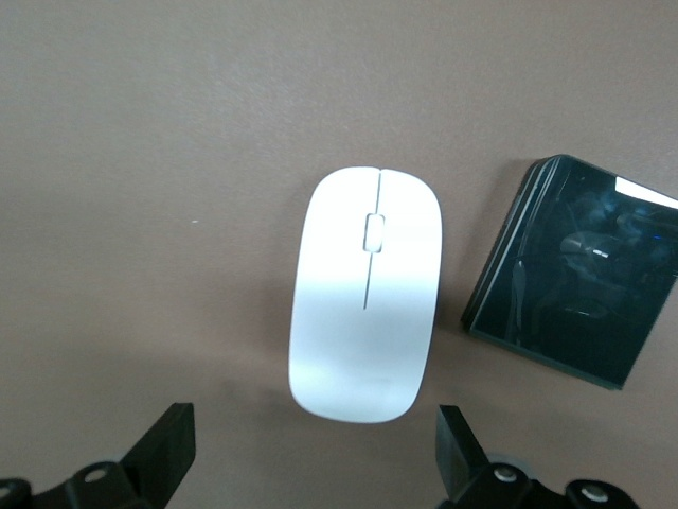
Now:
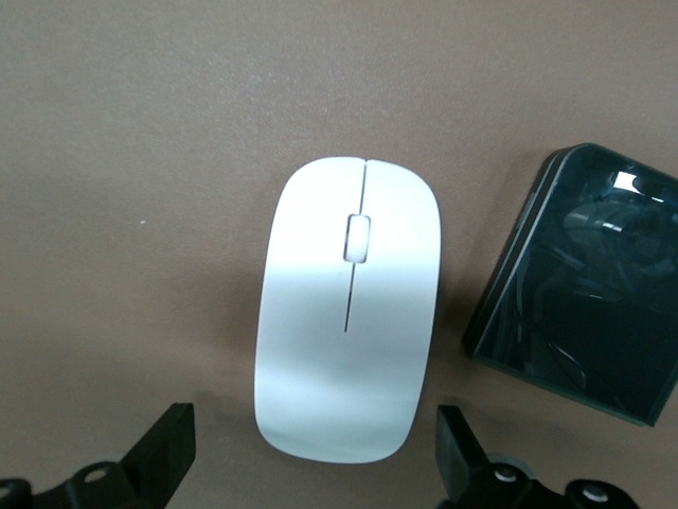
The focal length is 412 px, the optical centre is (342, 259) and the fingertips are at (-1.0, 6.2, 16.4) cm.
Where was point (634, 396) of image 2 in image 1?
[605, 360]
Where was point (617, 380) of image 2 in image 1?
[589, 348]
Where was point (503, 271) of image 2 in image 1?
[494, 261]
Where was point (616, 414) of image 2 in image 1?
[589, 378]
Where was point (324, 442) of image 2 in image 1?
[346, 408]
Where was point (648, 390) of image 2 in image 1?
[616, 357]
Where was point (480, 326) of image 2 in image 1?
[476, 306]
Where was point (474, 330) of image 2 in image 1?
[470, 310]
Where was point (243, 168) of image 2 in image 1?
[278, 176]
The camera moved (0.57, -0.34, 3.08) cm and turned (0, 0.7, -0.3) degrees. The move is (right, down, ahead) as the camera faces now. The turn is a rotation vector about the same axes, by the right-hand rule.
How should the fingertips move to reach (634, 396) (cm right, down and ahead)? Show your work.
In image 1: (605, 360)
Lens distortion: small
Corrected for the turn = (605, 360) rotated by (0, -0.7, 0.3) degrees = (597, 361)
Shift in x = 597 − 634 = -37 px
Pixels from centre = 597 − 342 = 255 px
Depth = (focal length × move right − pixels from centre × move ahead) / shift = (412 × 0.57 − 255 × 3.08) / (-37) = (234.84 − 785.4) / (-37) = -550.56 / (-37) = 14.9 cm
Right of the camera = (x − centre x) × depth / focal length = (634 − 342) × 14.9 / 412 = 10.6 cm
Down from the camera = (y − centre y) × depth / focal length = (396 − 259) × 14.9 / 412 = 5.0 cm
From the fingertips = (right, down, depth) − fingertips = (10.6, 5.0, 14.9) − (-1.0, 6.2, 16.4) = (11.6, -1.2, -1.5) cm
Is that point where the fingertips would close? no
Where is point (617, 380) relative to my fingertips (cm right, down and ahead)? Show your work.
In image 1: (589, 348)
Lens distortion: small
Corrected for the turn = (589, 348) rotated by (0, -0.7, 0.3) degrees = (582, 349)
Shift in x = 582 − 617 = -35 px
Pixels from centre = 582 − 342 = 240 px
Depth = (focal length × move right − pixels from centre × move ahead) / shift = (412 × 0.57 − 240 × 3.08) / (-35) = (234.84 − 739.2) / (-35) = -504.36 / (-35) = 14.4 cm
Right of the camera = (x − centre x) × depth / focal length = (617 − 342) × 14.4 / 412 = 9.6 cm
Down from the camera = (y − centre y) × depth / focal length = (380 − 259) × 14.4 / 412 = 4.2 cm
From the fingertips = (right, down, depth) − fingertips = (9.6, 4.2, 14.4) − (-1.0, 6.2, 16.4) = (10.6, -2.0, -2.0) cm
Is that point where the fingertips would close? no
